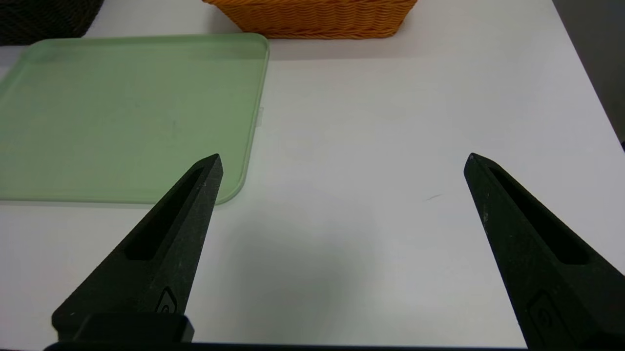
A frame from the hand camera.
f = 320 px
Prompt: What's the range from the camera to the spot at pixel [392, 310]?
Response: 0.278 meters

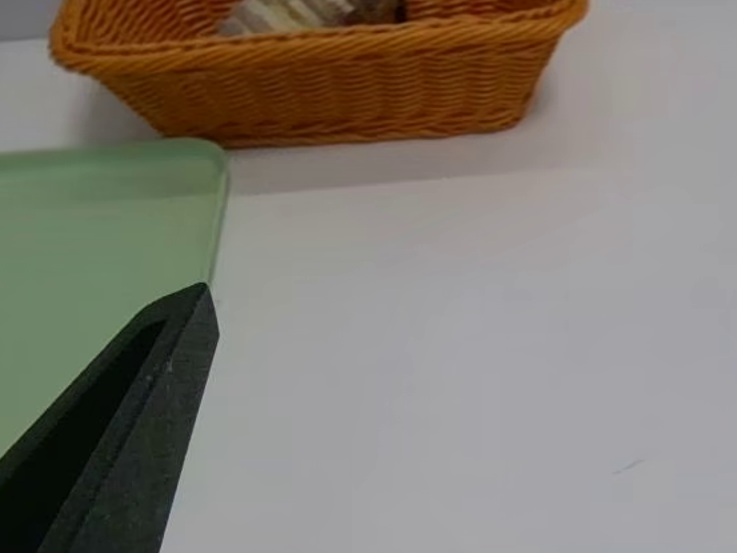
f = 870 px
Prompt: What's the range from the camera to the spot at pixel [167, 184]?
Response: 0.536 meters

